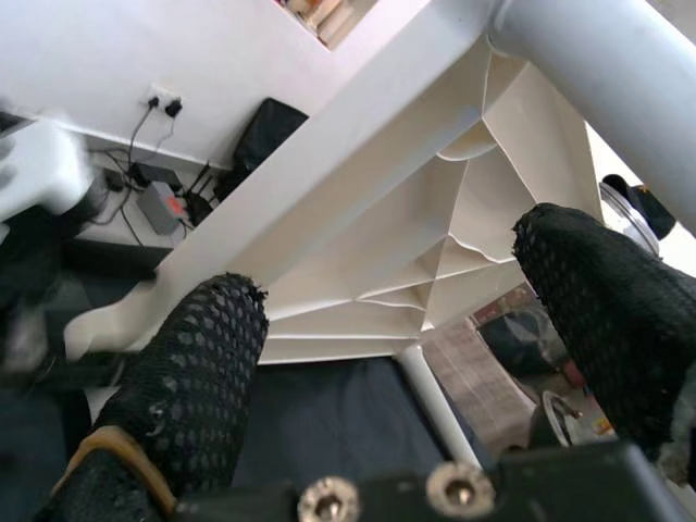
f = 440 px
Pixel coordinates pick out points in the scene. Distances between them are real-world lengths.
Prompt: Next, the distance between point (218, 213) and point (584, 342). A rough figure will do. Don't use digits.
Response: Eighteen centimetres.

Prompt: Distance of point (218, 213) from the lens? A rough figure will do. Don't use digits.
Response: Twenty-two centimetres.

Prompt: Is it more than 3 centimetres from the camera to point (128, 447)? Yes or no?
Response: Yes.

